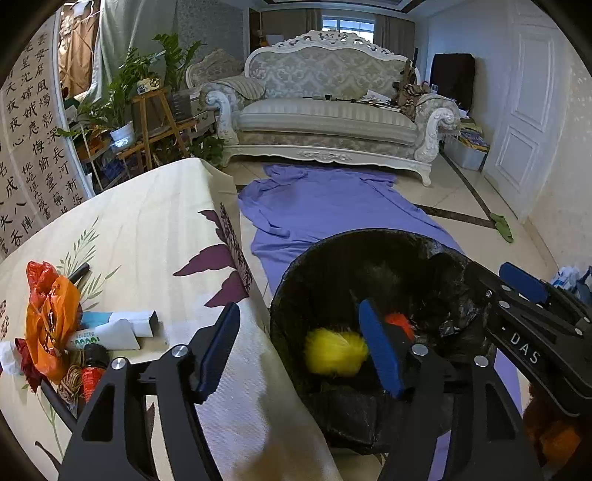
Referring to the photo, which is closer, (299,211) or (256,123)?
(299,211)

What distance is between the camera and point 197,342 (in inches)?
3.15

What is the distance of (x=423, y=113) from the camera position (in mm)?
1171

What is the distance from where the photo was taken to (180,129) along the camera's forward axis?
1.087 meters

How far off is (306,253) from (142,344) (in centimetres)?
20.1

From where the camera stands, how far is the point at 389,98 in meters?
1.506

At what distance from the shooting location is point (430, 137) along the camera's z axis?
124.0 centimetres

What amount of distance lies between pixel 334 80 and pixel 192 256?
207.5cm

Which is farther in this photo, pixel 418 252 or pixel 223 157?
pixel 223 157

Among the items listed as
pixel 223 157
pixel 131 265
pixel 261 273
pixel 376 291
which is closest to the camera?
pixel 131 265

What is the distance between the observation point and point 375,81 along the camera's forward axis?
1509 mm

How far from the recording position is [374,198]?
1.330 meters

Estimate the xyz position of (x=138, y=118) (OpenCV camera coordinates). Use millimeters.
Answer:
(-926, -749, 898)

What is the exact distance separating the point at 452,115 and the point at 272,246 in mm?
1485

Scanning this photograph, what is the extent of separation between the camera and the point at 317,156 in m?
1.522

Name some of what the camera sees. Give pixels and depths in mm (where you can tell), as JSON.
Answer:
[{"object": "white tube", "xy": [107, 335]}, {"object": "table", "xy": [155, 229], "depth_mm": 203}, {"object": "orange bag", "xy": [51, 322]}, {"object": "small red bottle", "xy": [92, 374]}]

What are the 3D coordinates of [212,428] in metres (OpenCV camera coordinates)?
(-0.048, 0.099, 0.090)

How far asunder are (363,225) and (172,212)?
1.050 meters
